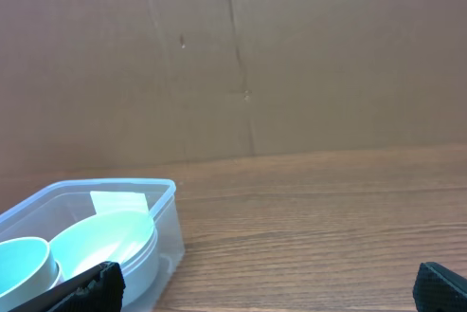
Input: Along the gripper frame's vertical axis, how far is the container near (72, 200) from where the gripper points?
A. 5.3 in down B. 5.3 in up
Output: A.
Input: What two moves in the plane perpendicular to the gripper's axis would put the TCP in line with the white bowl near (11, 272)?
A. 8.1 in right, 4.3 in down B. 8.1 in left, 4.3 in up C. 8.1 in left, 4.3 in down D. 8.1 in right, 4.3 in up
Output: C.
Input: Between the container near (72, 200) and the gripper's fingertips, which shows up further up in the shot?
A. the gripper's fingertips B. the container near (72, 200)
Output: B.
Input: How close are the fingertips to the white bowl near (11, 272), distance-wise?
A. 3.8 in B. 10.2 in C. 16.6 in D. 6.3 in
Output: B.
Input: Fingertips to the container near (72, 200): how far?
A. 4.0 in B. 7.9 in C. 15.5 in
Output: C.
